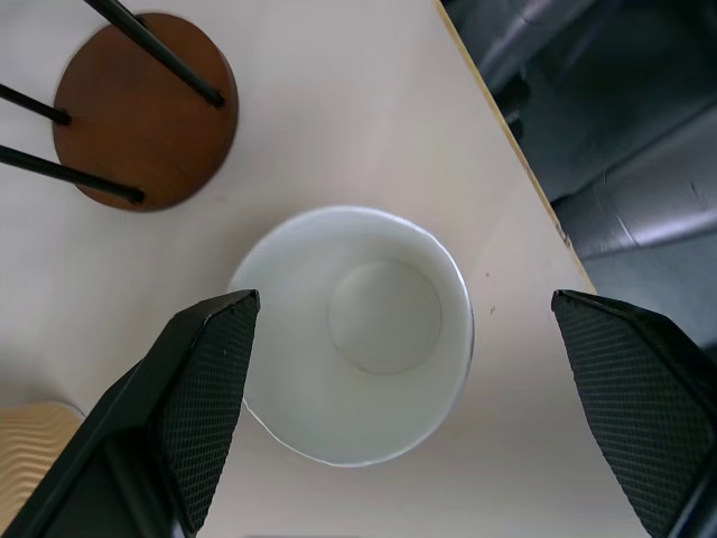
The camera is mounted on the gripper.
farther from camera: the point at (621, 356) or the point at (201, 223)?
the point at (201, 223)
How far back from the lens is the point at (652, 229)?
38.1 cm
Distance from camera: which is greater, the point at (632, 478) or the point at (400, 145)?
the point at (400, 145)
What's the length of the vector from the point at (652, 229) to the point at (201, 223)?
36.9 cm
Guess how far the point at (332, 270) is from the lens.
20.5 cm
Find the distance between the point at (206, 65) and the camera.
22.4 cm
